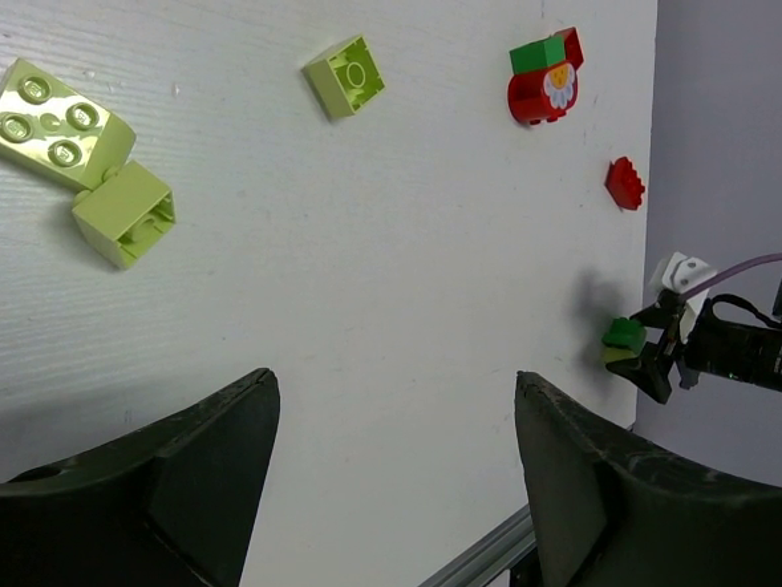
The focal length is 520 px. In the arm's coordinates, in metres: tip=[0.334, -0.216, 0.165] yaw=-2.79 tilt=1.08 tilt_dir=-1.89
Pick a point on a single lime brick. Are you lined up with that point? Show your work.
Single lime brick: pixel (347, 76)
Going straight down, the gripper lands at: (166, 335)
Error right in the picture ≈ 0.092 m
Error up in the picture ≈ 0.135 m
Picture right, in the arm's axes = (cos(yaw), sin(yaw)) = (cos(-2.79), sin(-2.79)) = (-0.939, -0.344)
Picture up, in the arm's axes = (-sin(yaw), cos(yaw)) = (0.344, -0.939)
Move = error right · picture right + error up · picture up = 0.092 · (-0.939, -0.344) + 0.135 · (0.344, -0.939) = (-0.040, -0.158) m
Target = tip + move = (0.334, -0.216) + (-0.040, -0.158) = (0.294, -0.374) m
Length of the move = √((-0.040)² + (-0.158)²) = 0.163 m
Lined up (within 0.02 m)? 0.163 ≥ 0.02, so no
